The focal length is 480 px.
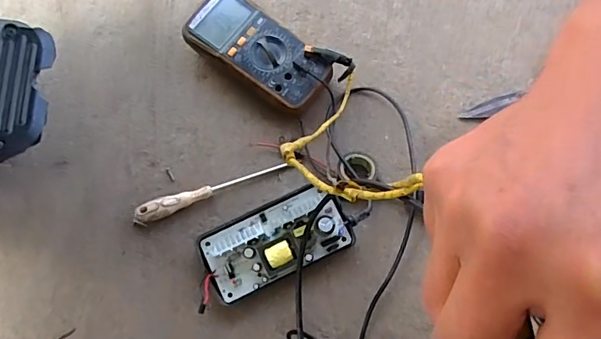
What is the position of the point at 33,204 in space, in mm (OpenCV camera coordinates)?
(-323, 42, 578)

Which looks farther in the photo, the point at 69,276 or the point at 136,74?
the point at 136,74

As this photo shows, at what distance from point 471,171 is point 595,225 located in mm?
42

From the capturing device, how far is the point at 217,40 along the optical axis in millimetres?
590

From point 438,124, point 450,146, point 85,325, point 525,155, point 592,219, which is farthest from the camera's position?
point 438,124

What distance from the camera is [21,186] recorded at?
0.583 m

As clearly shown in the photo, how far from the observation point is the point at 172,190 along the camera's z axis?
0.581 metres

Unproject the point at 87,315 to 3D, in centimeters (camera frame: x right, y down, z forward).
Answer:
(-24.3, 16.6, 54.6)

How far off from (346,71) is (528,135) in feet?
1.437

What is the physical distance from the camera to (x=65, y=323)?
54.3 cm

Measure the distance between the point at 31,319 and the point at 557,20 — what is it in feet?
2.442

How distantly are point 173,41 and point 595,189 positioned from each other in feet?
1.926

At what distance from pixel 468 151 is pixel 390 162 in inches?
16.60

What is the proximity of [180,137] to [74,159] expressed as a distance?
0.133 meters

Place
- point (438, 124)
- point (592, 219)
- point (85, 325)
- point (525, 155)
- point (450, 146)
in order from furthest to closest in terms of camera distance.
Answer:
point (438, 124) → point (85, 325) → point (450, 146) → point (525, 155) → point (592, 219)

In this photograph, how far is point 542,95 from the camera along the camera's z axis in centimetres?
17.4

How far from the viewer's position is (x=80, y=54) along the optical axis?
63.5 centimetres

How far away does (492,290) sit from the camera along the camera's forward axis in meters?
0.147

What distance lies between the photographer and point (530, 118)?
16.8 centimetres

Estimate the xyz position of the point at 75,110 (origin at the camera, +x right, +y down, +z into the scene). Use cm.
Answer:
(-28.8, -7.5, 61.1)

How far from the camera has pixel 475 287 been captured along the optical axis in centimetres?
15.1

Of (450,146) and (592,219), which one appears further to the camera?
(450,146)

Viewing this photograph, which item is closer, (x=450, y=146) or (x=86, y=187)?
(x=450, y=146)
